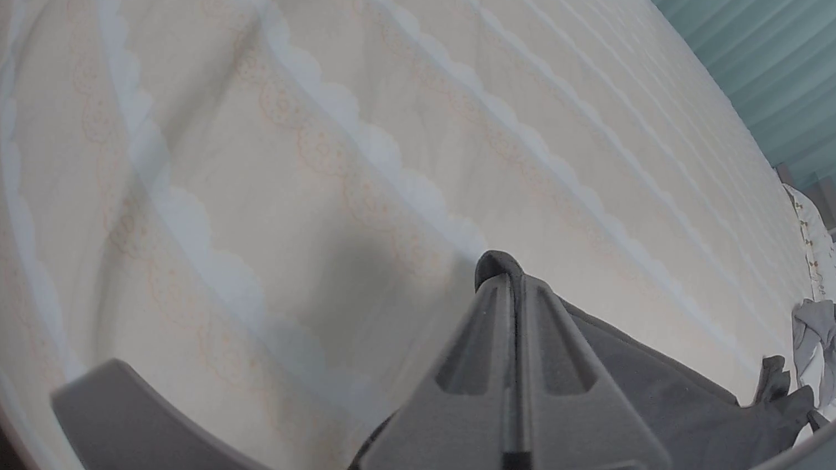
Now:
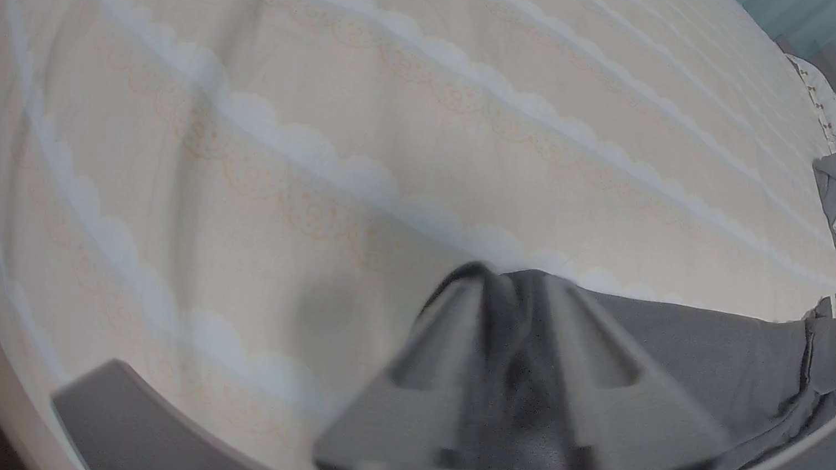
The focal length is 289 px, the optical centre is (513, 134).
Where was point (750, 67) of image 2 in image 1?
[750, 206]
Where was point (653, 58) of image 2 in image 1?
[656, 208]
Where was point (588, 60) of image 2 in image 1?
[586, 214]
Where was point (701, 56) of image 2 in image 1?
[705, 201]
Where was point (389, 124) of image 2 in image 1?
[332, 279]
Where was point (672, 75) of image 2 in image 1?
[672, 228]
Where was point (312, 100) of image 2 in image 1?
[252, 226]
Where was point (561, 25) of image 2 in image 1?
[566, 166]
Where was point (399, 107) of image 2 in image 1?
[349, 259]
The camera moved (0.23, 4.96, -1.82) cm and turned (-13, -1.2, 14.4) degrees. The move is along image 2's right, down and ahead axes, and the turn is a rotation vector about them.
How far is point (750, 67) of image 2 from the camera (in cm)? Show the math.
In image 1: (750, 206)
Lens distortion: too large to triangulate
Estimated depth ≈ 45.4 cm
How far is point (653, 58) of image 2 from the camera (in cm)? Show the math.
In image 1: (656, 208)
Lens distortion: too large to triangulate
Estimated depth ≈ 25.0 cm
